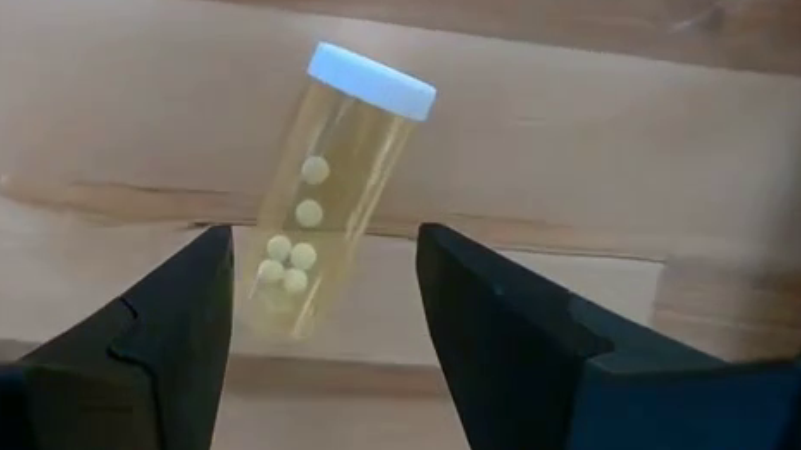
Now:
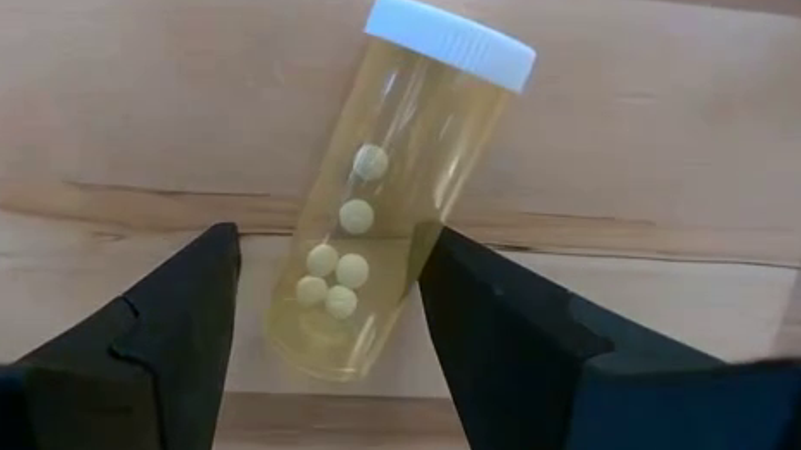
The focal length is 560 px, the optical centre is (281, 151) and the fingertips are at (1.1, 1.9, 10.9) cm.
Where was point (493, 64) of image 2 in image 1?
[403, 101]
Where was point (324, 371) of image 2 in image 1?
[277, 335]
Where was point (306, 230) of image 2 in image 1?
[265, 223]
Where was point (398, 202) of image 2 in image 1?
[337, 202]
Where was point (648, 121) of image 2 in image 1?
[537, 140]
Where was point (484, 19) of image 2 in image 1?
[400, 64]
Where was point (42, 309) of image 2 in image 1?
[52, 278]
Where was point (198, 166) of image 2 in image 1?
[176, 169]
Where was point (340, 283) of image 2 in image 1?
[294, 266]
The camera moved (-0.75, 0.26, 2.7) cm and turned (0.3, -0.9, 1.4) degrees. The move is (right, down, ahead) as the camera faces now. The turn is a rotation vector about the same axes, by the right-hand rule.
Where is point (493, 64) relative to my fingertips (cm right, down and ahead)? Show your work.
Match in image 1: (403, 101)
Lens distortion: small
Corrected for the turn = (403, 101) rotated by (-0.3, 0.9, -1.4) degrees = (411, 101)
Shift in x = 411 - 493 = -82 px
Pixels from centre = 411 - 281 = 130 px
Depth = (focal length · move right - pixels from centre · move ahead) / shift = (560 · (-0.75) - 130 · 2.7) / (-82) = (-420 - 351) / (-82) = -771 / (-82) = 9.4 cm
Right of the camera = (x - centre x) · depth / focal length = (493 - 281) · 9.4 / 560 = 3.6 cm
Down from the camera = (y - centre y) · depth / focal length = (64 - 151) · 9.4 / 560 = -1.5 cm
From the fingertips = (right, down, depth) - fingertips = (3.6, -1.5, 9.4) - (1.1, 1.9, 10.9) = (2.5, -3.4, -1.5) cm
Between the fingers? no
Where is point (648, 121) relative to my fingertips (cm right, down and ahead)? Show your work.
Match in image 1: (537, 140)
Lens distortion: small
Corrected for the turn = (537, 140) rotated by (-0.3, 0.9, -1.4) degrees = (547, 136)
Shift in x = 547 - 648 = -101 px
Pixels from centre = 547 - 281 = 266 px
Depth = (focal length · move right - pixels from centre · move ahead) / shift = (560 · (-0.75) - 266 · 2.7) / (-101) = (-420 - 718.2) / (-101) = -1138.2 / (-101) = 11.3 cm
Right of the camera = (x - centre x) · depth / focal length = (648 - 281) · 11.3 / 560 = 7.4 cm
Down from the camera = (y - centre y) · depth / focal length = (121 - 151) · 11.3 / 560 = -0.6 cm
From the fingertips = (right, down, depth) - fingertips = (7.4, -0.6, 11.3) - (1.1, 1.9, 10.9) = (6.3, -2.5, 0.4) cm
Between the fingers? no
